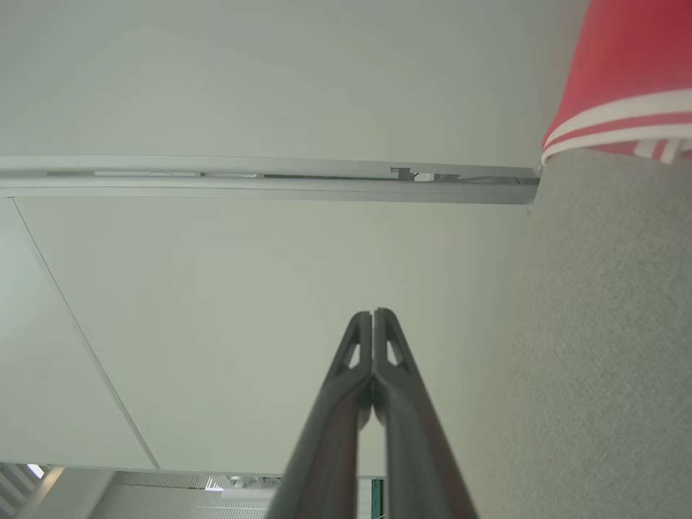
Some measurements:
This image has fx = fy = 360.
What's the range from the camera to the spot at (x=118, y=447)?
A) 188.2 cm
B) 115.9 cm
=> B
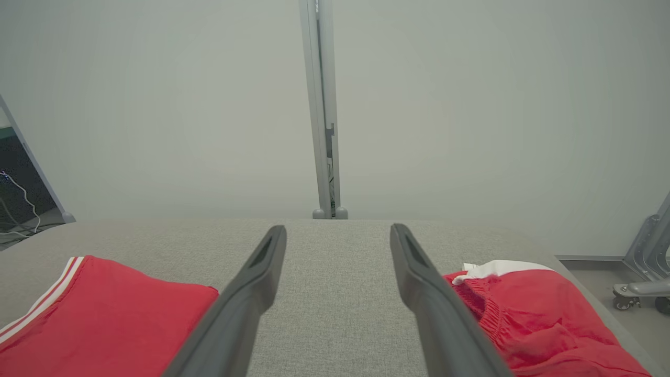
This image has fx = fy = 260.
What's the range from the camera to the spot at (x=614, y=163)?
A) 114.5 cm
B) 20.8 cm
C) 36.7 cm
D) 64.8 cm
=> D
